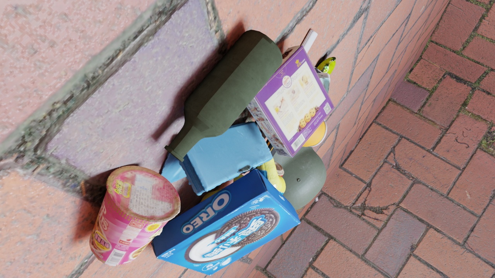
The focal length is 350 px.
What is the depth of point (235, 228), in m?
0.669
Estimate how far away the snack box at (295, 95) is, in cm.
64.3
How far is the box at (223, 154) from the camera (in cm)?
63.3
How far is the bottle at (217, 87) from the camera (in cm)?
49.8
